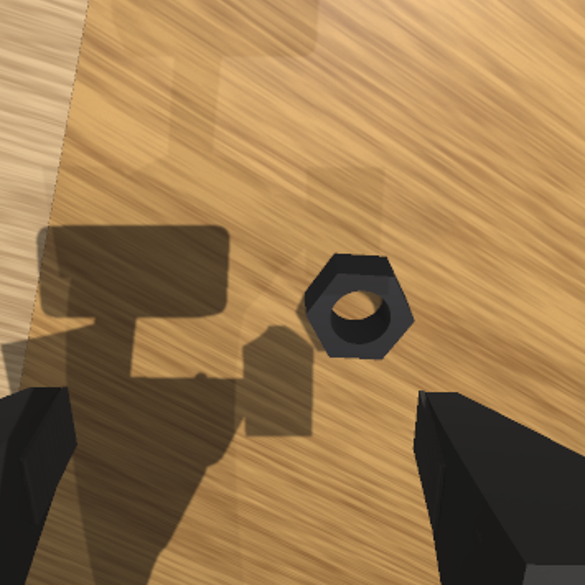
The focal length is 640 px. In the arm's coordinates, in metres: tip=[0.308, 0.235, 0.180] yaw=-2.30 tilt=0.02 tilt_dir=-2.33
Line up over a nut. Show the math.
Nut: pixel (365, 330)
Spot straight below the gripper: (267, 177)
Error right in the image ≈ 0.040 m
Error up in the image ≈ -0.065 m
Image right, in the arm's axes = (cos(yaw), sin(yaw)) = (cos(-2.30), sin(-2.30)) = (-0.666, -0.746)
Image up, in the arm's axes = (-sin(yaw), cos(yaw)) = (0.746, -0.666)
Move = error right × image right + error up × image up = 0.040 × (-0.666, -0.746) + (-0.065) × (0.746, -0.666) = (-0.075, 0.013) m
Goal = tip + move = (0.308, 0.235) + (-0.075, 0.013) = (0.233, 0.248) m
Distance to move = √((-0.075)² + 0.013²) = 0.076 m
Lined up before moving (within 0.02 m)? 0.076 ≥ 0.02, so no
